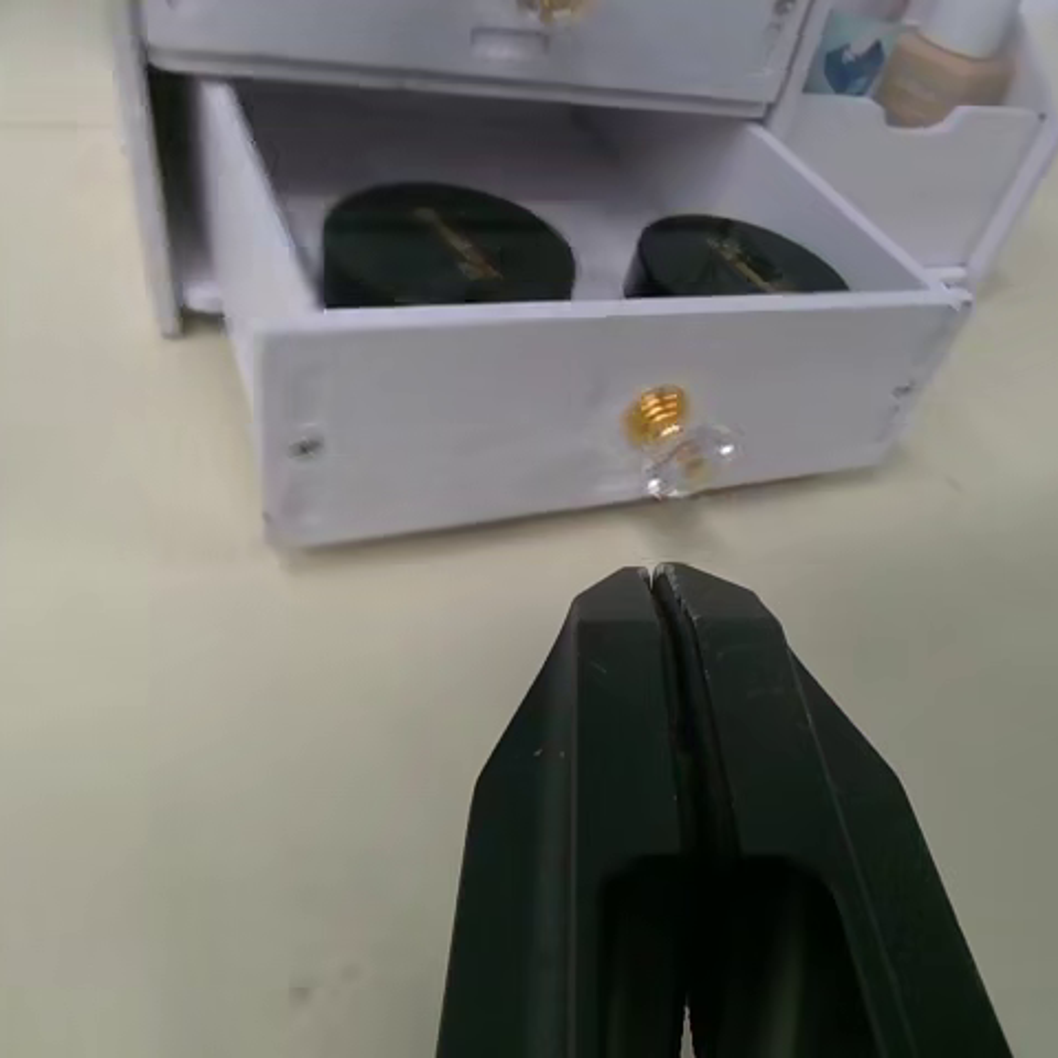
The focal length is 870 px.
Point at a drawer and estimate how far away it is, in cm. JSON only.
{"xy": [699, 54], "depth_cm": 21.9}
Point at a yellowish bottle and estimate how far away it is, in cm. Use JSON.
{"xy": [951, 65], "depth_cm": 29.8}
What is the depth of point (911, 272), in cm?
20.9
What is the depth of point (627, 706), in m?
0.069
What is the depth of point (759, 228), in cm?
23.7
